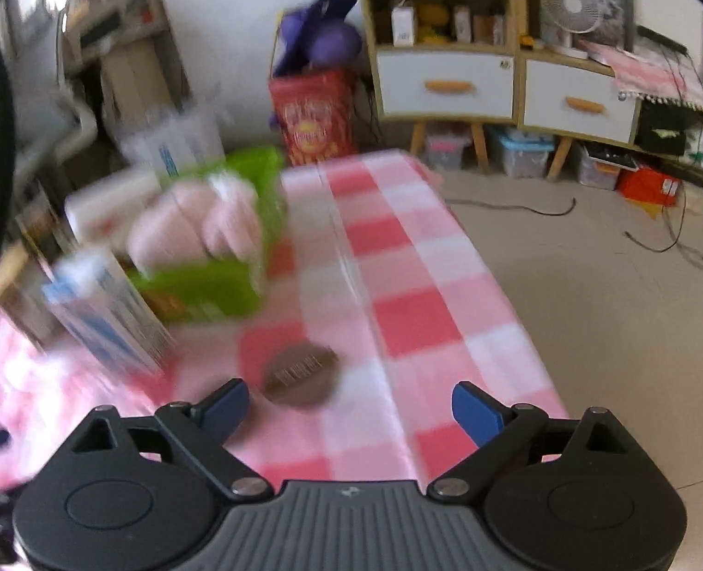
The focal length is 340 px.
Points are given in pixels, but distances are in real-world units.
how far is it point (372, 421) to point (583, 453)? 15.6 centimeters
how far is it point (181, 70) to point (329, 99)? 74.5 centimeters
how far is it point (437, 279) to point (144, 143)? 106.9 centimeters
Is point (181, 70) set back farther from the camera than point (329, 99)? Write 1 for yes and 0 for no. 1
